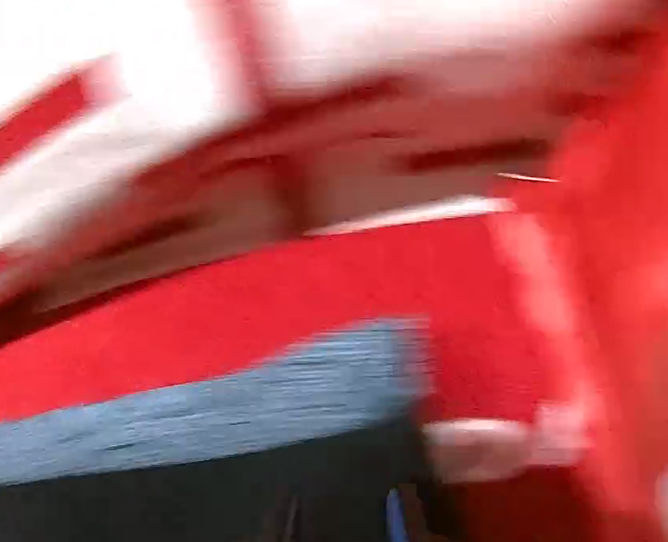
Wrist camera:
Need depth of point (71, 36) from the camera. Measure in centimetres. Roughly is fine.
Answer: 18 cm
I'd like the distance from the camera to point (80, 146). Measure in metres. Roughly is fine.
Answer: 0.21 m
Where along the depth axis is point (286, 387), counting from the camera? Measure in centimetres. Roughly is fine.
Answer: 19 cm
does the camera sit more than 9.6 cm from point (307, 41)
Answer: yes
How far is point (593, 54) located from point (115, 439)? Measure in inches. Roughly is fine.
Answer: 11 in
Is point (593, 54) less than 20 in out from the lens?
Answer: yes
